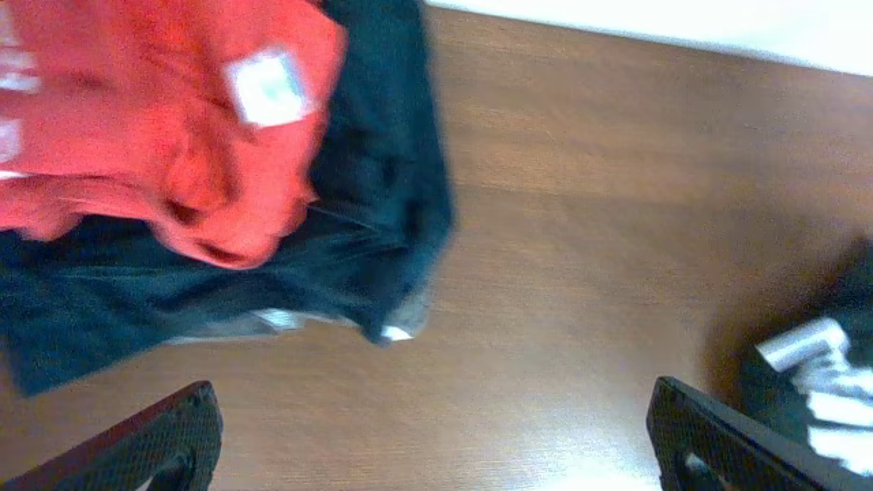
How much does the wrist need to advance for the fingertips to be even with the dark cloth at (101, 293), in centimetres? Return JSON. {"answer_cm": 14.5}
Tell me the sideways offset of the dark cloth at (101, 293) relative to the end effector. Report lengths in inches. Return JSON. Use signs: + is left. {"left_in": 7.7}
